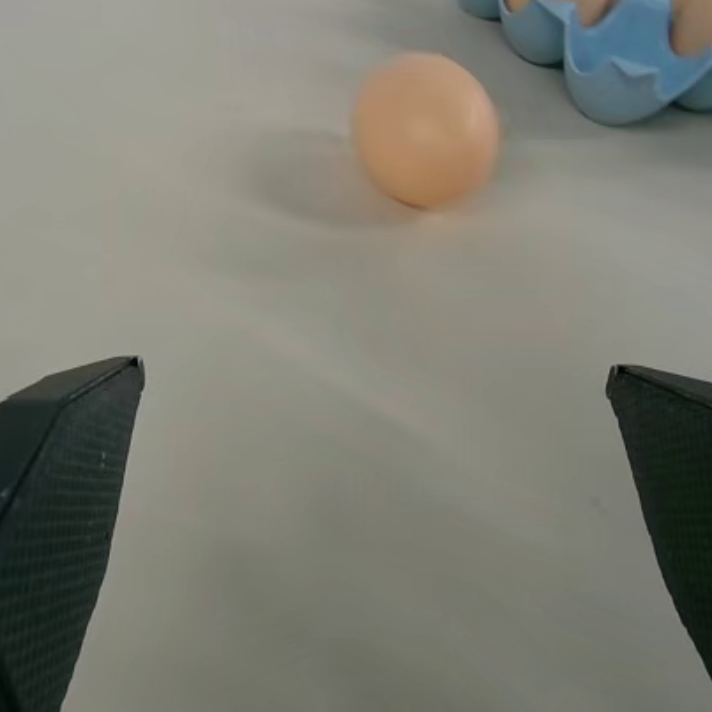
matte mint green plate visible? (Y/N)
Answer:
N
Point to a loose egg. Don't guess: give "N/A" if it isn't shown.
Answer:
(426, 131)
